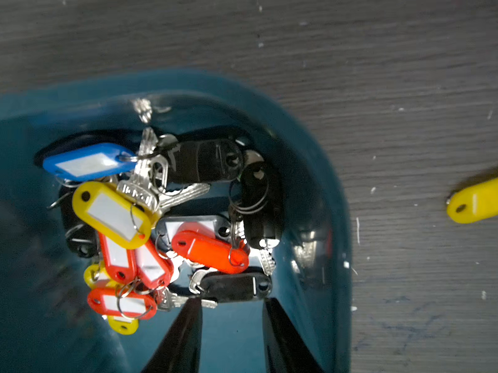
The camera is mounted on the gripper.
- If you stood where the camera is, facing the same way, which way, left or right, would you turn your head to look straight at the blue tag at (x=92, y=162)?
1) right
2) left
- 2
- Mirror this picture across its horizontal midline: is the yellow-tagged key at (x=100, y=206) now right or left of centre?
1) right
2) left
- 2
